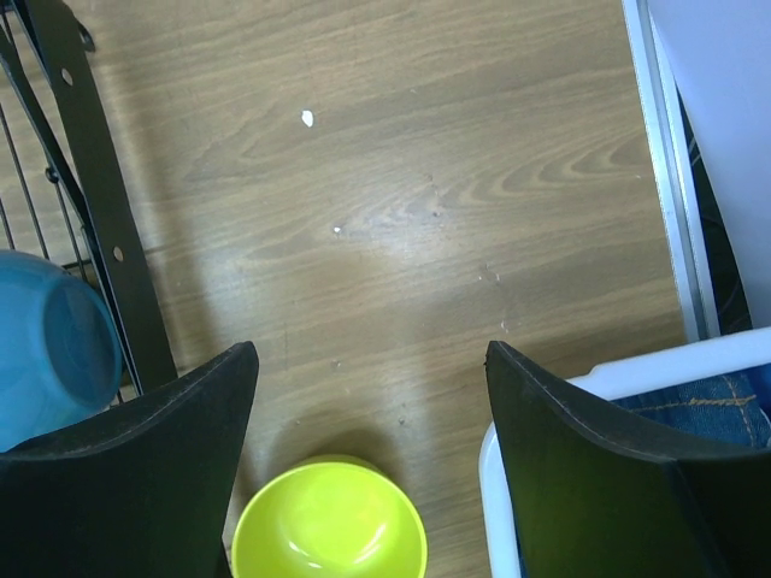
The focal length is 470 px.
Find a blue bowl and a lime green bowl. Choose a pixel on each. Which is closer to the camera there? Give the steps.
Blue bowl: pixel (60, 348), depth: about 22.6 cm
Lime green bowl: pixel (330, 518), depth: about 31.6 cm
Comparison: 22.6 < 31.6
Answer: blue bowl
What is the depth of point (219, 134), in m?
0.303
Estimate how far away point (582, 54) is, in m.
0.315
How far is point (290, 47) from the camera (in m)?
0.303
